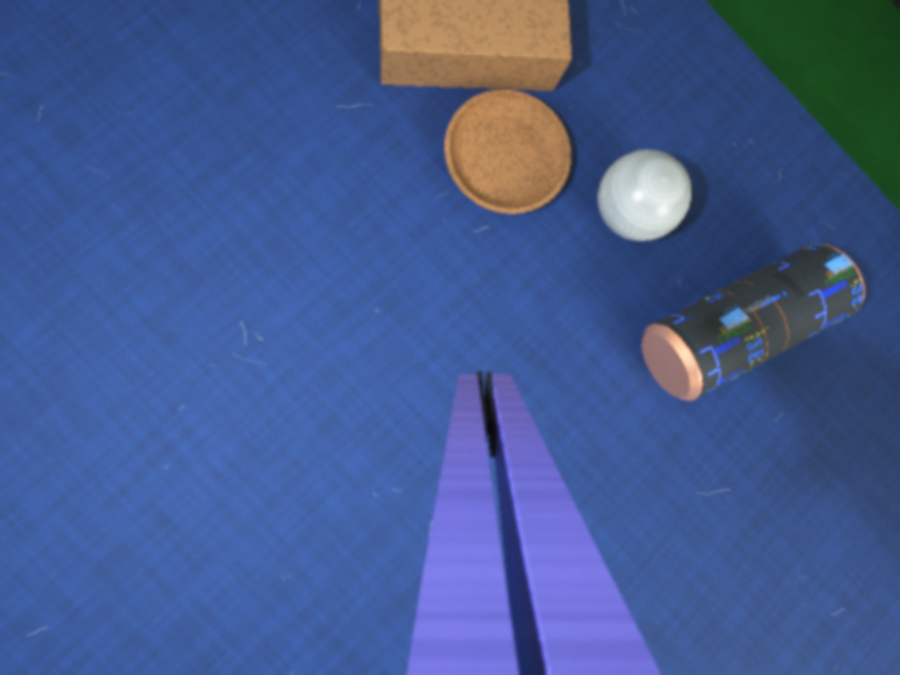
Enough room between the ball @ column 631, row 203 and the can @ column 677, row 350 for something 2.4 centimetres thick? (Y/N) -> Y
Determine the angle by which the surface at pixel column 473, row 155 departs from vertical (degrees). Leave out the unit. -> 90
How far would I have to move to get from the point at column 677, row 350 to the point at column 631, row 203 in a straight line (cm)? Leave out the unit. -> 9.3
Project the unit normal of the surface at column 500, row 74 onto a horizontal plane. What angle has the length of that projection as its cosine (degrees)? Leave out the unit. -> 0
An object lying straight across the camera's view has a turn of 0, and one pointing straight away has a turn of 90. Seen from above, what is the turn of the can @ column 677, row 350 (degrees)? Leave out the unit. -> 26
